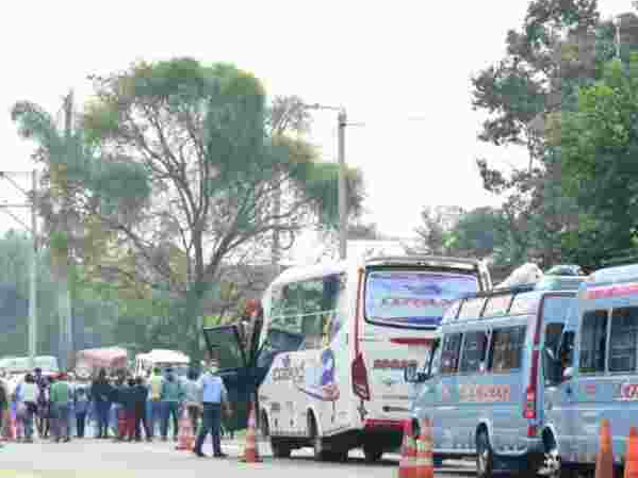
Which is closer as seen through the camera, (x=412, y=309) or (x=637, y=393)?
(x=637, y=393)

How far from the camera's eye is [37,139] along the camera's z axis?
7919cm

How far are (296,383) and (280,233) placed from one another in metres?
41.9

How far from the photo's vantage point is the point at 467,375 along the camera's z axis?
30.8 m

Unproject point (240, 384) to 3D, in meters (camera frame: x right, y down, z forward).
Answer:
(-1.58, 2.92, 41.41)

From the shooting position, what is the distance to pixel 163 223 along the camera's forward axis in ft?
252

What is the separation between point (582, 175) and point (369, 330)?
11.7 m

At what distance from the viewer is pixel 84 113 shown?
76207mm

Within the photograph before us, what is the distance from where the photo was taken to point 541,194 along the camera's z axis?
6823cm

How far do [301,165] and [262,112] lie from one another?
8.55ft

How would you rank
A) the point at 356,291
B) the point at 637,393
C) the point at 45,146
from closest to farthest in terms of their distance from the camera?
the point at 637,393 < the point at 356,291 < the point at 45,146

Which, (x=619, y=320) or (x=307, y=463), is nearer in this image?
(x=619, y=320)

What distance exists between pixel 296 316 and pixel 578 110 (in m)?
14.4

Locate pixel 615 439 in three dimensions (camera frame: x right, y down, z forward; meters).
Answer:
(3.49, 2.36, 24.32)

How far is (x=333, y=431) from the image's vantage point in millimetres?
36274

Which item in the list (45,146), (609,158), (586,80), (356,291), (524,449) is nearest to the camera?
(524,449)

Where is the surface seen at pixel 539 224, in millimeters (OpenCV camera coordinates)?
(6928, -468, 65079)

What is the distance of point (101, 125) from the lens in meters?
75.6

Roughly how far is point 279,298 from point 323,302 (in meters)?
3.27

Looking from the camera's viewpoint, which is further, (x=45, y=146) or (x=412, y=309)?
(x=45, y=146)

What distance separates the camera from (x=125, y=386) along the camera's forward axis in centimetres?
5184

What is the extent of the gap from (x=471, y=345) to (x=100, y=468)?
6801mm

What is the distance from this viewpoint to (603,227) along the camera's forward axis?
149 feet
